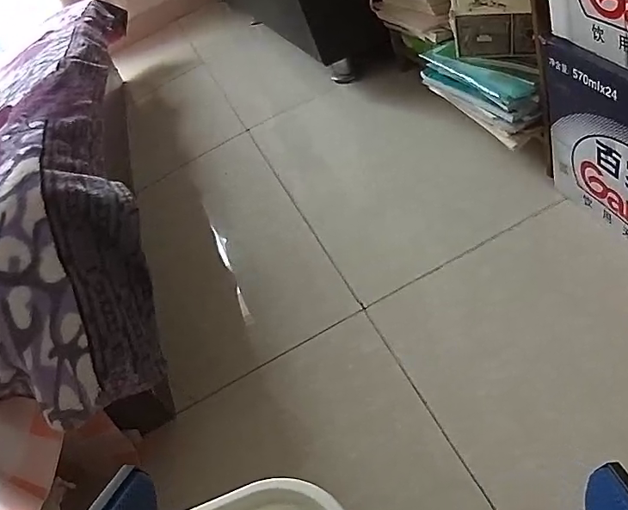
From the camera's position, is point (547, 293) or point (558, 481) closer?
point (558, 481)

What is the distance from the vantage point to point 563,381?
1.626 ft

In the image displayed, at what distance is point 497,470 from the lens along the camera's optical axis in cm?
45.8

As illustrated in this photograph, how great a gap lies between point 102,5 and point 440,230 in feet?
4.202

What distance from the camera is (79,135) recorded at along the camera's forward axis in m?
0.608

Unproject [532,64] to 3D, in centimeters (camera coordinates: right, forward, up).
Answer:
(28.6, 64.4, 26.6)

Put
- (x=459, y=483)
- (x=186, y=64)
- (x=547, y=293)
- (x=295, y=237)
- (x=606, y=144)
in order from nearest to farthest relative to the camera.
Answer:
(x=459, y=483) → (x=606, y=144) → (x=547, y=293) → (x=295, y=237) → (x=186, y=64)

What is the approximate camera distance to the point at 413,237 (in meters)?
0.712

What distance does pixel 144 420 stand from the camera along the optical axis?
61.4 centimetres

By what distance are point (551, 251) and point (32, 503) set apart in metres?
0.624

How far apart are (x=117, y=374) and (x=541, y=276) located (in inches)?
19.22

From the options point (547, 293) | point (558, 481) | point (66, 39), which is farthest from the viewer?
point (66, 39)

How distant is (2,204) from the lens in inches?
17.13

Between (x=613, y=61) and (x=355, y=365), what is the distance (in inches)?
17.45

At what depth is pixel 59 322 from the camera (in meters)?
0.441

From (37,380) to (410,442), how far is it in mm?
369

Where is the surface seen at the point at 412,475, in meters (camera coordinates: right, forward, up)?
(0.095, 0.484, -0.216)

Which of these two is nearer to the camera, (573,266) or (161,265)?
(573,266)

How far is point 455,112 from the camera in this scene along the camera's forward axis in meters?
0.892

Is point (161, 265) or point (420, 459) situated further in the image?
point (161, 265)

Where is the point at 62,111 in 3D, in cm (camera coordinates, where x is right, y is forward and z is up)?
(-33.4, 63.0, 19.7)

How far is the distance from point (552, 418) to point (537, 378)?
4.9 centimetres

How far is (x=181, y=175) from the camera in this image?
41.83 inches
